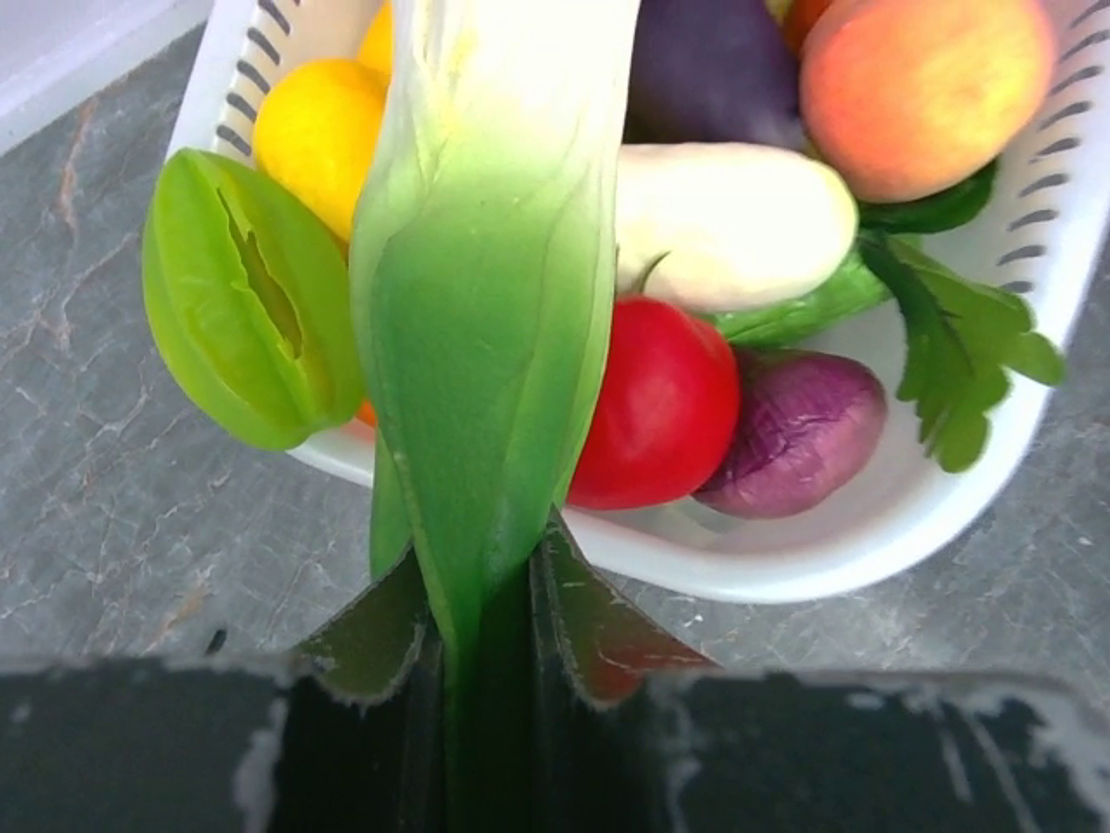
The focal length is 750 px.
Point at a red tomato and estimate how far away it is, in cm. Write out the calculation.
Pixel: (663, 426)
Edges: (641, 506), (687, 317)
Size in the image = √((687 − 641)² + (506 − 317)²) = 195 px
True size ≈ 6.0 cm
Distance from the camera = focal length × true size / size in the image = 750 × 6.0 / 195 = 23.1 cm
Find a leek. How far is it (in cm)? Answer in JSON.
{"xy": [484, 212], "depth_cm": 12.9}
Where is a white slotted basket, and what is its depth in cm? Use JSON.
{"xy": [816, 554], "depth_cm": 22.7}
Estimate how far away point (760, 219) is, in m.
0.24
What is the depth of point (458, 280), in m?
0.12
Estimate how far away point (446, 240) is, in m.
0.12
